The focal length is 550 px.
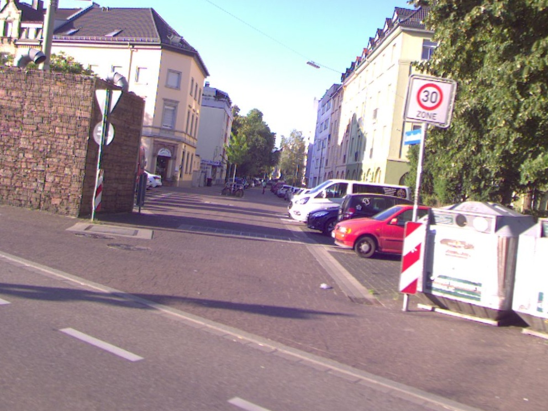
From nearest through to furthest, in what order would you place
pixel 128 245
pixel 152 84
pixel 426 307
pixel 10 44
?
pixel 426 307, pixel 128 245, pixel 152 84, pixel 10 44

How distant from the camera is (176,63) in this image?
155 feet

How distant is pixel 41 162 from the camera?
46.9 ft

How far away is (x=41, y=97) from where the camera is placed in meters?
14.2

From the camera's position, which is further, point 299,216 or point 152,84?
point 152,84

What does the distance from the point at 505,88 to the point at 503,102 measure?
0.79m

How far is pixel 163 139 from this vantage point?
4704 centimetres

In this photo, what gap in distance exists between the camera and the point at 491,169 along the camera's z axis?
47.0ft

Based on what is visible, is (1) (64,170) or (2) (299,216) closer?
(1) (64,170)

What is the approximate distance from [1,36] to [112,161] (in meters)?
46.2

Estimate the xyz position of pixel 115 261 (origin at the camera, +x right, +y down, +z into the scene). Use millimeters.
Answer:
(-2531, 851, 8873)

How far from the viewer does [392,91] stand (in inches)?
1641

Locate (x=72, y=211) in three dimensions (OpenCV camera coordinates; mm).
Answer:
(-5168, 151, 14217)

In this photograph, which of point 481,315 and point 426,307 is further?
point 426,307

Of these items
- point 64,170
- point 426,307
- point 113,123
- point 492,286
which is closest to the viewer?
point 492,286

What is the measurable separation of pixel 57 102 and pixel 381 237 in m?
8.92

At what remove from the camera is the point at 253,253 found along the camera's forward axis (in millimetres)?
12248

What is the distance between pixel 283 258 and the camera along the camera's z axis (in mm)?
12018

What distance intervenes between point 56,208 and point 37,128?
2045 millimetres

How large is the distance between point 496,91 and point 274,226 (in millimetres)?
9622

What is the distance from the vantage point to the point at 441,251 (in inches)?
306

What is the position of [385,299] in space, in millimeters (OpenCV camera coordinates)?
(1746, 1416, 8517)

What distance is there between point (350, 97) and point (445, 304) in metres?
55.5
